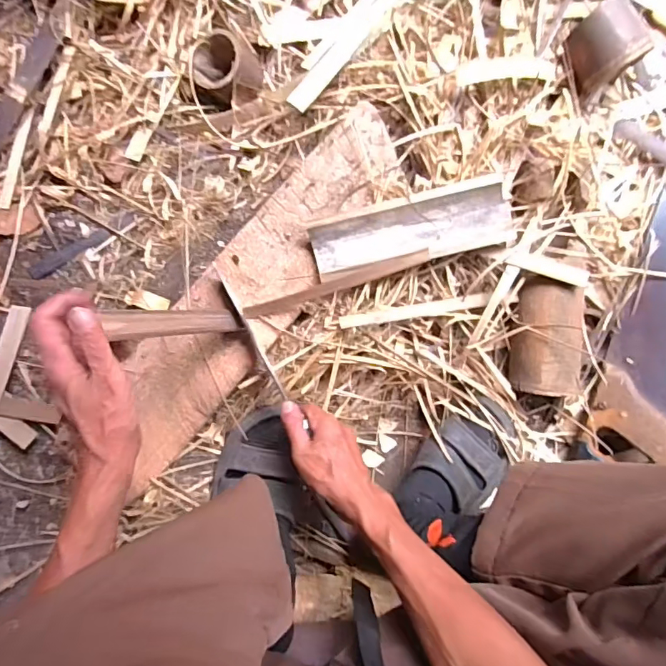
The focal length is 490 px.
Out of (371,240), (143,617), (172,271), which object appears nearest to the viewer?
(143,617)

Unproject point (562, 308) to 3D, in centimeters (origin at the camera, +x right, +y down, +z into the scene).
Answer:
(27.5, -3.0, 58.8)

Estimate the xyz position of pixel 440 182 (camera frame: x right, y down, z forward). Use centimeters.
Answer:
(13.1, -18.3, 59.9)

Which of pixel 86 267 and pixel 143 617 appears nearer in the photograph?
pixel 143 617

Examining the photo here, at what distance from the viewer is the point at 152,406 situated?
0.585 meters

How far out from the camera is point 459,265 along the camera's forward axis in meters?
0.597

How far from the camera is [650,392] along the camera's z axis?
0.608 metres

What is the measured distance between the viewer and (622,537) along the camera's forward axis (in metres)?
0.372

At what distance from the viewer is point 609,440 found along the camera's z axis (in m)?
0.658

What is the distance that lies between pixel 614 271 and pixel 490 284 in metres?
0.172

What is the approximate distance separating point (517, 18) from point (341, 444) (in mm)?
571

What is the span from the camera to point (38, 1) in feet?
2.079

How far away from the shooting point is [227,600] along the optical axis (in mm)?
298

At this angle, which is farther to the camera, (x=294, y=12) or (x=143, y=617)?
(x=294, y=12)

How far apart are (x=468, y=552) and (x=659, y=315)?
0.383m

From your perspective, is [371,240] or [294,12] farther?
[294,12]

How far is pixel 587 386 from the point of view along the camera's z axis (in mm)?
639

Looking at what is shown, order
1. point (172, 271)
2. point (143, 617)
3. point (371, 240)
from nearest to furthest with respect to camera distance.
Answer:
point (143, 617) → point (371, 240) → point (172, 271)

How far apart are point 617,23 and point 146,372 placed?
0.691m

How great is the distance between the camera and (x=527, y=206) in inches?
23.54

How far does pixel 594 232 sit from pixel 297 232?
389 millimetres

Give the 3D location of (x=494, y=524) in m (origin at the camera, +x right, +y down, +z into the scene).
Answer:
(0.158, 0.187, 0.482)

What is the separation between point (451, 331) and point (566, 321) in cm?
13.5
